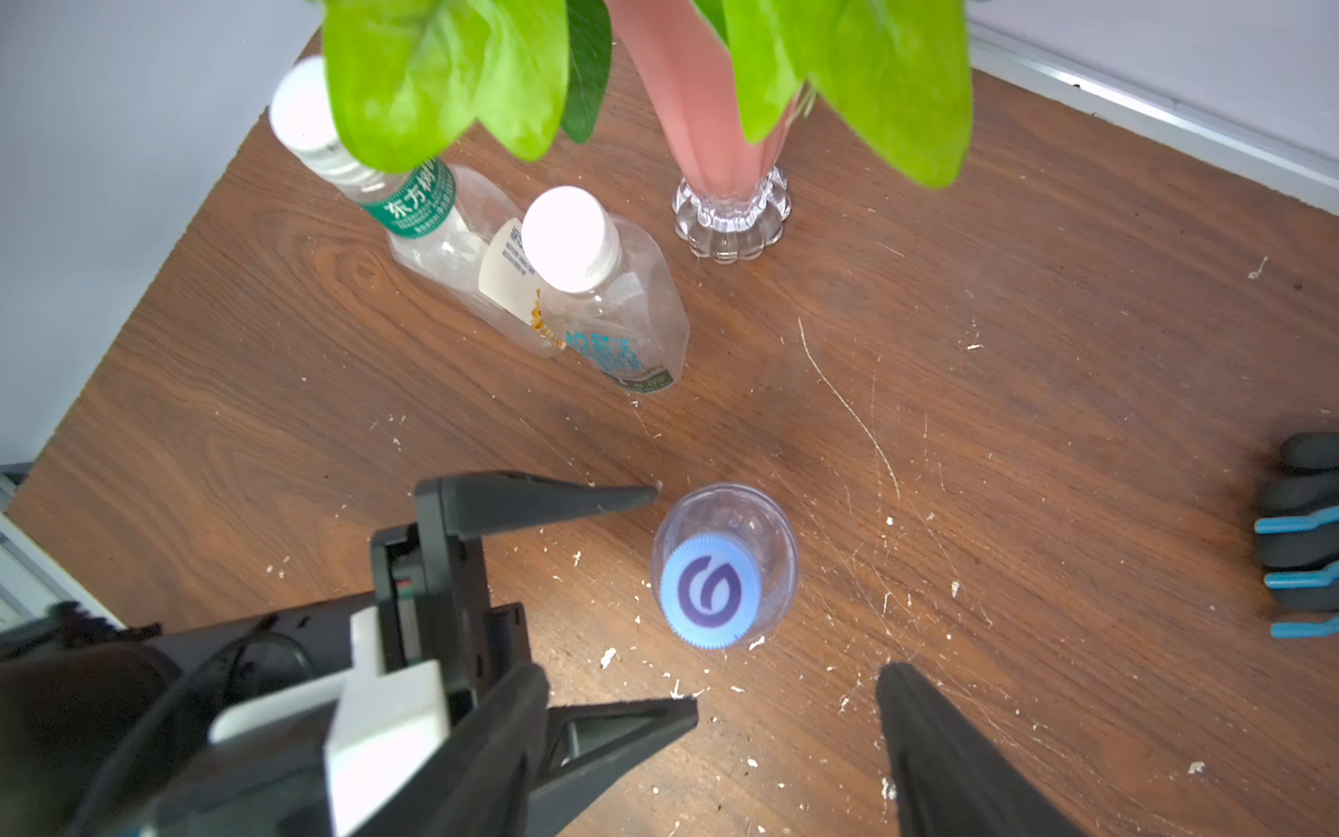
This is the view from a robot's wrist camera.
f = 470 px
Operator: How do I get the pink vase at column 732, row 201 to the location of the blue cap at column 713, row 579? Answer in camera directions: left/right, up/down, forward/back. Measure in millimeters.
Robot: left: 21, then down: 191, then back: 179
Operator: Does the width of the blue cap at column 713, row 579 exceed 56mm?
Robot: no
